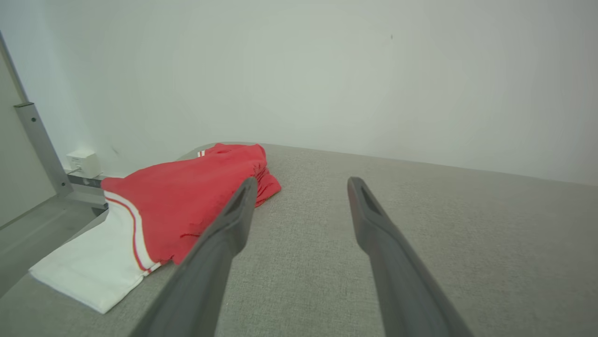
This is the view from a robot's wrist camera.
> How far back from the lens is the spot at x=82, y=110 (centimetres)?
72.4 centimetres.
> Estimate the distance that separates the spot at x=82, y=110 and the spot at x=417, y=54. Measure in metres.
1.020 metres.
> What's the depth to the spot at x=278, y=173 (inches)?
14.7 inches.
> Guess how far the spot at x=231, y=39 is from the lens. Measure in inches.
22.5 inches.
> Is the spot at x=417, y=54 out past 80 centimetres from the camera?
No.
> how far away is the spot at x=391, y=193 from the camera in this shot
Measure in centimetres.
33.5 centimetres.
